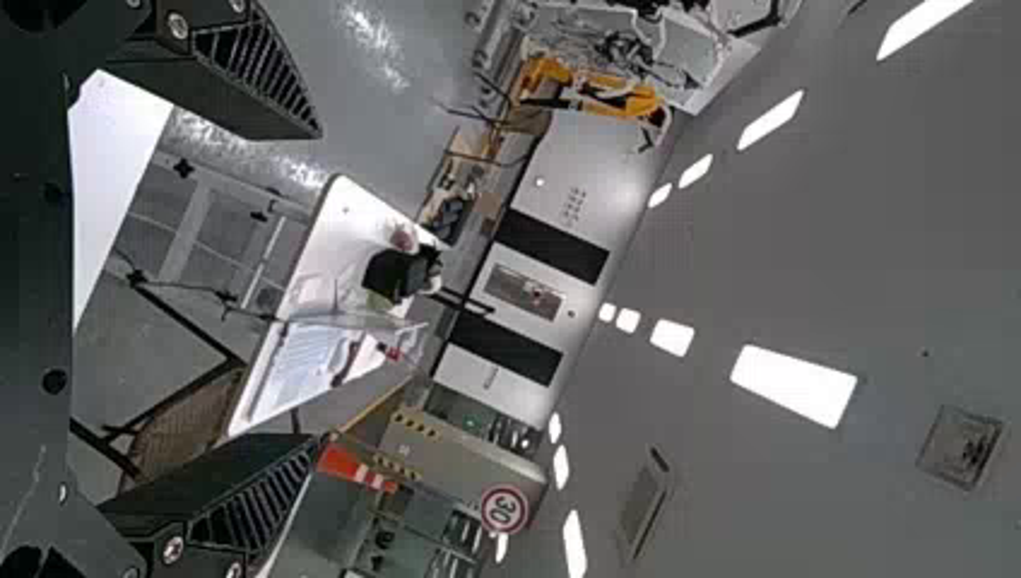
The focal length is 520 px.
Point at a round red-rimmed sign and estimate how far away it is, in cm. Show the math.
Position in the image: (504, 502)
Opposite edges: (482, 510), (528, 510)
Apparent span = 528 − 482 = 46 px
Real span ≈ 44.1 cm
Depth = focal length × real span / apparent span = 520 × 44.1 / 46 = 498.5 cm
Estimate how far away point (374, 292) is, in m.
1.606
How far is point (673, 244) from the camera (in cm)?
679.4
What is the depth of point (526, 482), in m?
7.669
